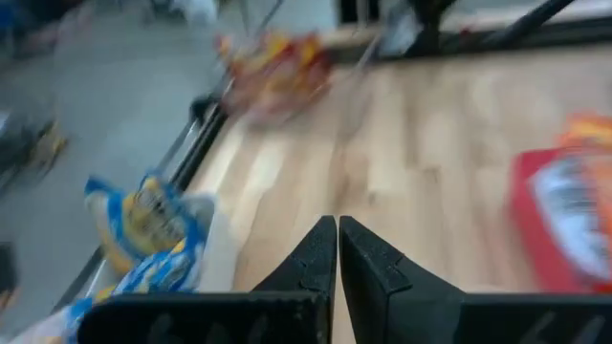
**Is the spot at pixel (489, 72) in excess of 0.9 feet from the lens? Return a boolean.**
True

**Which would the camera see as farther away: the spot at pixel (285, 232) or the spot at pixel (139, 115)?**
The spot at pixel (139, 115).

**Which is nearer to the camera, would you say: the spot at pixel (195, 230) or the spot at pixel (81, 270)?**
The spot at pixel (195, 230).

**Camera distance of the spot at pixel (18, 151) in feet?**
8.1 feet.

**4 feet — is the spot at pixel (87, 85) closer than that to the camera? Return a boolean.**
False

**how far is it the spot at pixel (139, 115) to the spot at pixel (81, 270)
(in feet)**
4.6 feet.

